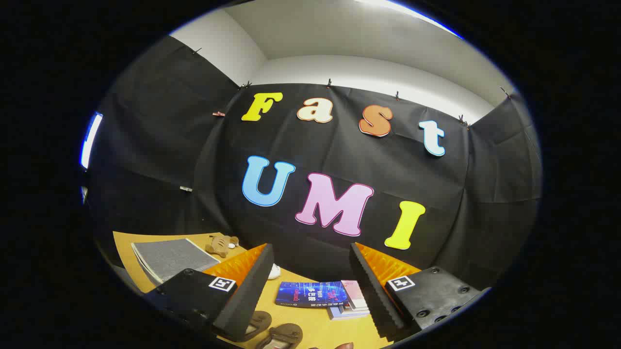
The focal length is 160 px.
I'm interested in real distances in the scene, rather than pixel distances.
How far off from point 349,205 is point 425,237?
1.593 feet

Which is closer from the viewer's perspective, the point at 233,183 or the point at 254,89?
the point at 233,183

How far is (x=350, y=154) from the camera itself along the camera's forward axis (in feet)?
2.71

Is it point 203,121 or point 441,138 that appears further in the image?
point 203,121

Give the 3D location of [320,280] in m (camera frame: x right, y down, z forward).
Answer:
(0.034, 0.635, 0.718)

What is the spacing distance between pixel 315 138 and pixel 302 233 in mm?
605

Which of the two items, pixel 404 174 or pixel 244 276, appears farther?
pixel 404 174

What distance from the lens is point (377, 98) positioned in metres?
0.86

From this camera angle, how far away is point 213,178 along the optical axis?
1041mm

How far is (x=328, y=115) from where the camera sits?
0.91 meters

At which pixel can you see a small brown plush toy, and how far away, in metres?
(220,244), 0.663 metres

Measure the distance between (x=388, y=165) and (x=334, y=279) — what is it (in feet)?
2.53

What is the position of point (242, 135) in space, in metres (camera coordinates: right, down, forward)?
(-0.519, -0.375, 1.026)

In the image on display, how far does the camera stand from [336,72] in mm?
1041

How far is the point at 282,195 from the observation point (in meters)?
0.86

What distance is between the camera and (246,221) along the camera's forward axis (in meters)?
0.89

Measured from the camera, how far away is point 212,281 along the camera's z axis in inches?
2.27

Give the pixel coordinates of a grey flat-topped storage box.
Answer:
[170, 258]

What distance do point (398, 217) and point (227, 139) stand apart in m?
1.29
